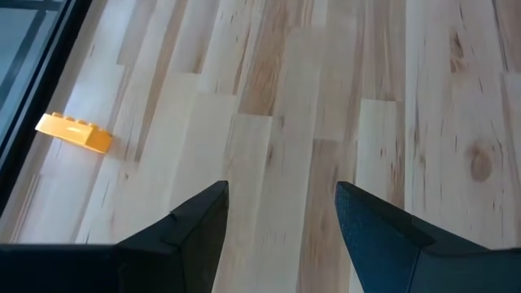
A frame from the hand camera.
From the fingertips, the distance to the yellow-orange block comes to 252 mm.
